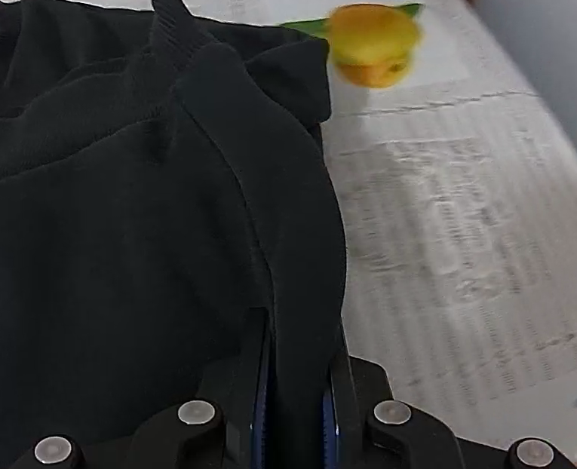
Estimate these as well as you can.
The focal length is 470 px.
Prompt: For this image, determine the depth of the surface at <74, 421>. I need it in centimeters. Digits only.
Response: 12.8

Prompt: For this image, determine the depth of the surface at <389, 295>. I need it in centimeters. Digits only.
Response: 17.0

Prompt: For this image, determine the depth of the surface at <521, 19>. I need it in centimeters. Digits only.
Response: 31.3

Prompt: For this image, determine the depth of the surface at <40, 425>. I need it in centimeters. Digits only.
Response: 12.8

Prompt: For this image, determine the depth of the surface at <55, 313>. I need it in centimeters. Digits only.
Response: 14.3

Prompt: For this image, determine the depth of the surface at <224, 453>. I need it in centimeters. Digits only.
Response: 7.5

